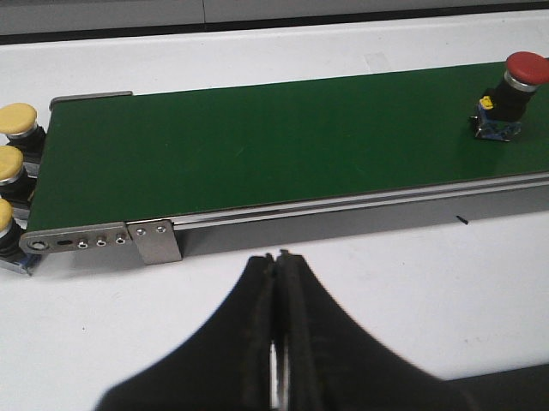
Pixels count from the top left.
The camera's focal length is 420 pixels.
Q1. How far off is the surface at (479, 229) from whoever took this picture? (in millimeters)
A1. approx. 423 millimeters

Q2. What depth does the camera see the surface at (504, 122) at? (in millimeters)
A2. approx. 381 millimeters

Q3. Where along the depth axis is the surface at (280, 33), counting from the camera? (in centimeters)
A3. approx. 60.9 centimeters

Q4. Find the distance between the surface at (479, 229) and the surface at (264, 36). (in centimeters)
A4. approx. 38.2 centimeters

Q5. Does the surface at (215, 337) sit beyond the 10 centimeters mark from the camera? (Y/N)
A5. N

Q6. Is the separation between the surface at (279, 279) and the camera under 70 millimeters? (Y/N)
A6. N

